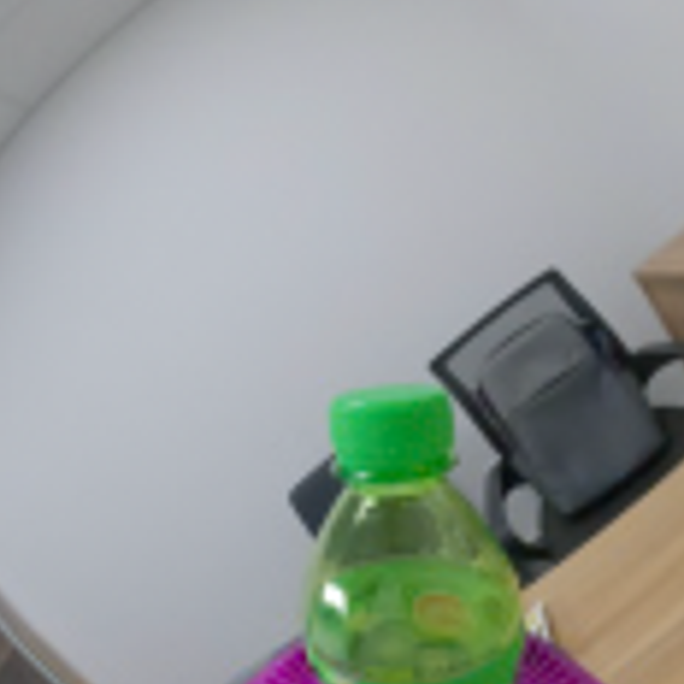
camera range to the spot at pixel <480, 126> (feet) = 4.9
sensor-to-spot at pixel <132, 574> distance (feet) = 5.8
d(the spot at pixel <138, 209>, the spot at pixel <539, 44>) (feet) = 4.7
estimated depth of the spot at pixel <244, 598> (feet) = 5.7
